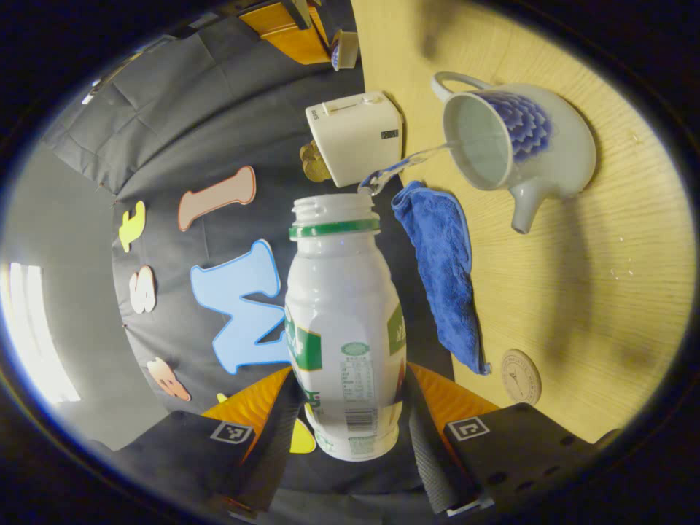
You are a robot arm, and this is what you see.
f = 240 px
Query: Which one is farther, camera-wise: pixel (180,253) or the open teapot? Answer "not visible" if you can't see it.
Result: Pixel (180,253)
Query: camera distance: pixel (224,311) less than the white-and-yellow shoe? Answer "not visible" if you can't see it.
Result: not visible
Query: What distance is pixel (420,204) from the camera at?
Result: About 39.3 cm
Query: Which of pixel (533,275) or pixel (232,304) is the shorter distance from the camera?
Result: Pixel (533,275)
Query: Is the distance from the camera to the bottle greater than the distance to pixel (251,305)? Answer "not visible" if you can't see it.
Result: No
